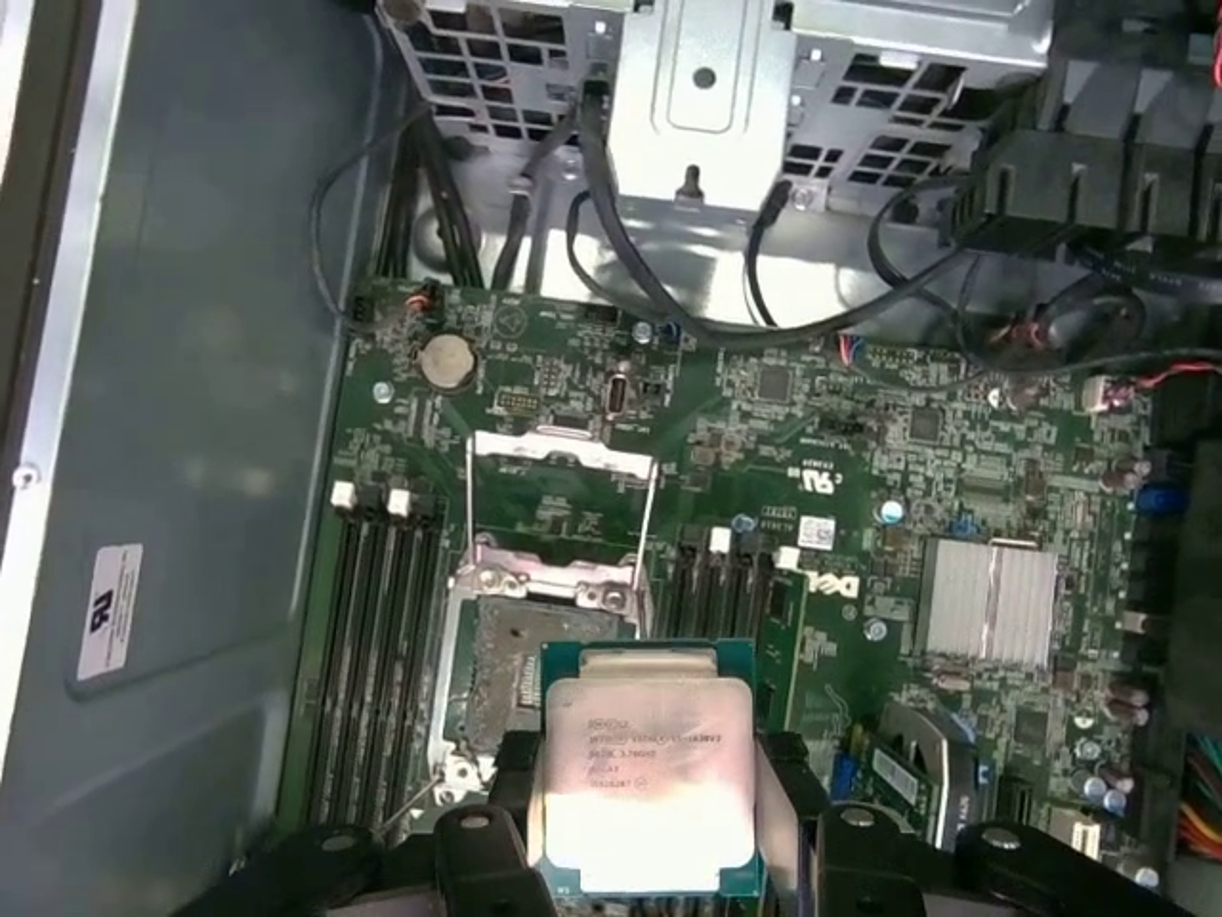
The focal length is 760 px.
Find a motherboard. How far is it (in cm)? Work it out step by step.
Position in the image: (902, 491)
Edges: (313, 554), (1124, 589)
Apparent size = √((1124 - 313)² + (589 - 554)²) = 812 px
True size ≈ 30.3 cm
Distance = focal length × true size / apparent size = 760 × 30.3 / 812 = 28.4 cm
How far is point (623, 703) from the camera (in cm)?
15.7
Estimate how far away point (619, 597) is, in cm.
27.5
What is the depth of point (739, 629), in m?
0.278
